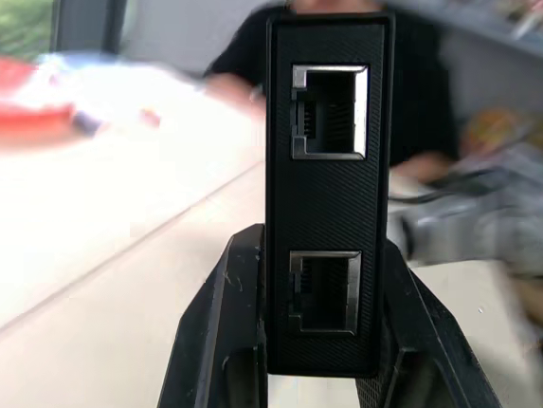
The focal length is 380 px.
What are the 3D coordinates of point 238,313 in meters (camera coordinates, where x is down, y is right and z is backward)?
(0.018, -0.006, -0.062)

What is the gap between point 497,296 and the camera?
355 millimetres

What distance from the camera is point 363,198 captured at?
2.55 inches

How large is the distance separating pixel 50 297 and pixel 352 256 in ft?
0.78

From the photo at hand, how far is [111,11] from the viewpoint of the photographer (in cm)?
73.3

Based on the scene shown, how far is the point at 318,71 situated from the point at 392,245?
0.141 ft

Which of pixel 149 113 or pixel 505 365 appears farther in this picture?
pixel 149 113

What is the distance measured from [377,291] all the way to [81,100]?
0.47 m

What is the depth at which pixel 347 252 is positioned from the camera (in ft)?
0.21

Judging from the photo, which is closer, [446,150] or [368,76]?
[368,76]

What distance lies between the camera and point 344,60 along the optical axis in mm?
64

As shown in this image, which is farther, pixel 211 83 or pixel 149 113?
pixel 211 83

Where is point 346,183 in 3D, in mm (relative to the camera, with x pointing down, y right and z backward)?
(-4, 13, -65)

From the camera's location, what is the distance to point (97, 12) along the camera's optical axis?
731mm

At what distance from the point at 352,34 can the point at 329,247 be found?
1.45 inches

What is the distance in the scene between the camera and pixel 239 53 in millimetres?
783

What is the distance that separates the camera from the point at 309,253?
0.07m
